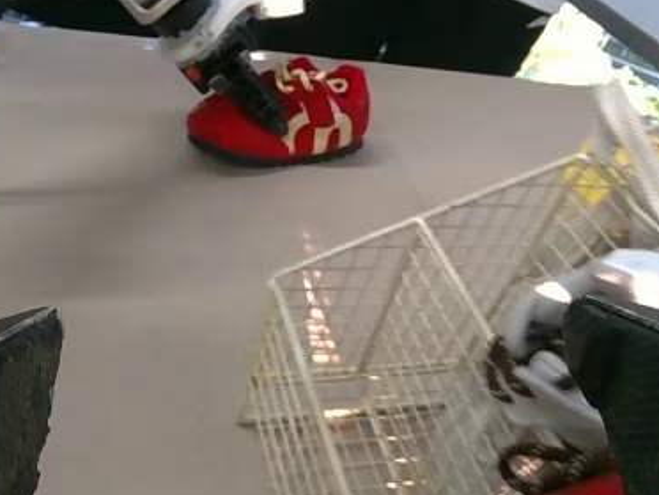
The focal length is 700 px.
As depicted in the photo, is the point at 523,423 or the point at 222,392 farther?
the point at 222,392

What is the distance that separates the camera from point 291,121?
0.537 metres

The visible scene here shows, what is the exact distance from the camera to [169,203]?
48.6 cm

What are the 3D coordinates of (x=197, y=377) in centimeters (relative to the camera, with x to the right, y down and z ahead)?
(-7.3, 7.2, 37.9)

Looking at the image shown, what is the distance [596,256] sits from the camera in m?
0.319

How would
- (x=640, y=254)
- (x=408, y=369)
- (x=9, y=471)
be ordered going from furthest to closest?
(x=408, y=369) → (x=640, y=254) → (x=9, y=471)

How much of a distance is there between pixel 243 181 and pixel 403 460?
25.0cm

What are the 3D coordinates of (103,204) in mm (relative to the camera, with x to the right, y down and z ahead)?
(-156, -29, 467)

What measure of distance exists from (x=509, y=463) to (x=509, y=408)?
1.9 cm

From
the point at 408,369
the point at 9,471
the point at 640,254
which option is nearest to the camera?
the point at 9,471

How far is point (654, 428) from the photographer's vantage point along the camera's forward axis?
8.6 centimetres

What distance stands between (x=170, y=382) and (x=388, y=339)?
0.120 m

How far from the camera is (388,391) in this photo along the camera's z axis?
38.3 centimetres

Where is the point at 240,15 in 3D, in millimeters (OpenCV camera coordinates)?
(-65, -168, 499)

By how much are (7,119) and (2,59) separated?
9.6 cm

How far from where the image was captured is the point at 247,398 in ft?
1.232

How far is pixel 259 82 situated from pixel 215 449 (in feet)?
0.931

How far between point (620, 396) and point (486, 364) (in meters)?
0.174

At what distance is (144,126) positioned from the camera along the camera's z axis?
0.548 metres

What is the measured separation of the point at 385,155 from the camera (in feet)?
1.961

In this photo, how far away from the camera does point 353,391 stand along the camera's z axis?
39.5 centimetres

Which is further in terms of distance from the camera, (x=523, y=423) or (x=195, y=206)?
(x=195, y=206)

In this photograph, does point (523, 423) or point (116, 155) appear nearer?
point (523, 423)
